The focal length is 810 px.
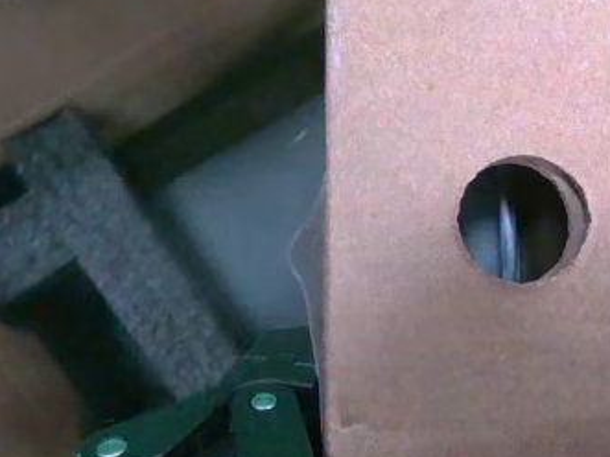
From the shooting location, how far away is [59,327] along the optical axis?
0.508m

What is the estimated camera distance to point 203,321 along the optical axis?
0.435 meters

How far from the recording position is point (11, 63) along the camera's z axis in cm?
36.9

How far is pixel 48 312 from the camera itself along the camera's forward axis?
507mm

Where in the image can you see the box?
(480, 37)

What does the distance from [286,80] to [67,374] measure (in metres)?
0.233

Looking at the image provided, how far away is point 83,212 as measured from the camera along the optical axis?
0.432 m

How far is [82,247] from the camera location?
1.412 feet

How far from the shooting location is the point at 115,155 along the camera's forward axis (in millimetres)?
545

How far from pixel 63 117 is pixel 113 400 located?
18.3 cm

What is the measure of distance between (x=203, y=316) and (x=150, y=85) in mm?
140

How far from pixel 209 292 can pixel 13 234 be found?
0.480 feet

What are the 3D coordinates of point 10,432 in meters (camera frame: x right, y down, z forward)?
(-0.134, 0.095, 0.388)

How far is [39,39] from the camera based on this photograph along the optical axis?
14.37 inches

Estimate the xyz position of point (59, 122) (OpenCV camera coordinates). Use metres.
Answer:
(-0.121, -0.052, 0.433)
